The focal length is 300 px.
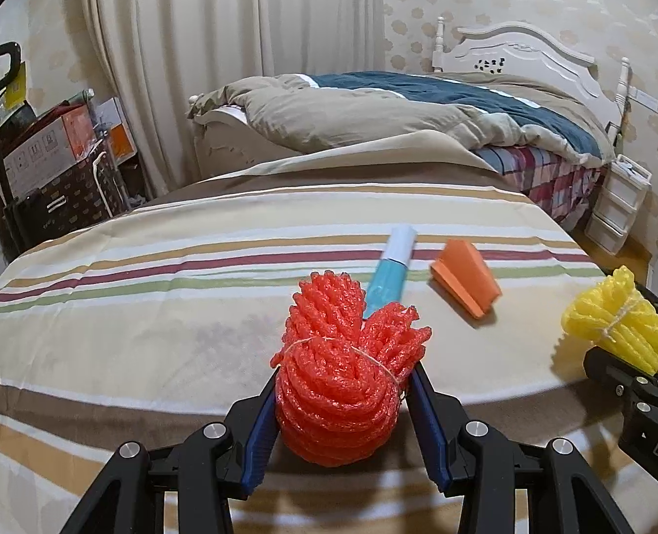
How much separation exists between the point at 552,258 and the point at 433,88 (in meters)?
1.193

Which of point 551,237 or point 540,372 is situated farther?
point 551,237

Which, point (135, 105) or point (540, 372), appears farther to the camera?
point (135, 105)

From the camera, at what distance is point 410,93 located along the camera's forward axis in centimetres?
70.6

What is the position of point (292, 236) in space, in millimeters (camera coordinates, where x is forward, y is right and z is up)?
(240, -29, 24)

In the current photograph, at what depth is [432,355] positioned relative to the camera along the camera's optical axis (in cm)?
14.9

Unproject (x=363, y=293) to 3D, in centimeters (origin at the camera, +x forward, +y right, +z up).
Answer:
(11.9, 1.4, -1.1)

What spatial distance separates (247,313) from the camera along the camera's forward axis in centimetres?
18.0

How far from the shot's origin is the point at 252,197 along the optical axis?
298mm

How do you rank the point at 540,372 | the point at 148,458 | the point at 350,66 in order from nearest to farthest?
the point at 148,458 → the point at 540,372 → the point at 350,66

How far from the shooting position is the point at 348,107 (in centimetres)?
46.9

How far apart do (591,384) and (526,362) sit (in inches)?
2.02

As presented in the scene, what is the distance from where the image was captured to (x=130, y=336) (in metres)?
0.168

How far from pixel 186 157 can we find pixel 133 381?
1.851 meters

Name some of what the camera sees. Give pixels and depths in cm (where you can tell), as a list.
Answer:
- black trolley (73, 202)
- striped table (148, 286): 20.5 cm
- folded orange paper (467, 278): 17.8 cm

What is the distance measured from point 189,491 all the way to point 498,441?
78 mm

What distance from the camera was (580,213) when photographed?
127.6 centimetres

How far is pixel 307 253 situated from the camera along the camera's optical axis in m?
0.223
